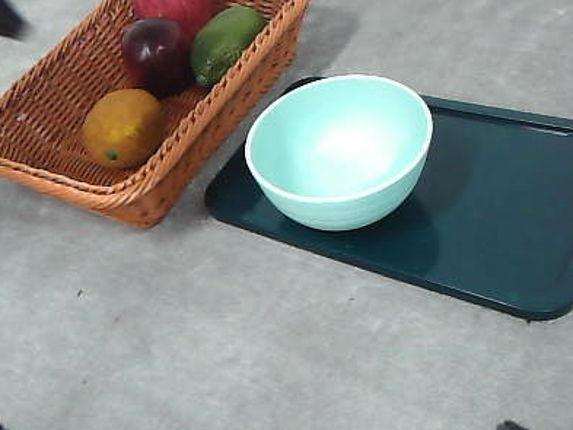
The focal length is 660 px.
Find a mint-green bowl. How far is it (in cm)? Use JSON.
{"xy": [341, 147], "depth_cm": 47.2}
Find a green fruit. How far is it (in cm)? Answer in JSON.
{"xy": [223, 38], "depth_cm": 52.3}
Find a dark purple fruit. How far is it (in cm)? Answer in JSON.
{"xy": [156, 48], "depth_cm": 53.1}
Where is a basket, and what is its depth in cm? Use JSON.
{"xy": [53, 114], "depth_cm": 56.3}
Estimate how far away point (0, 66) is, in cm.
69.8
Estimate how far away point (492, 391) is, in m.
0.36
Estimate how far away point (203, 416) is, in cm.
38.7
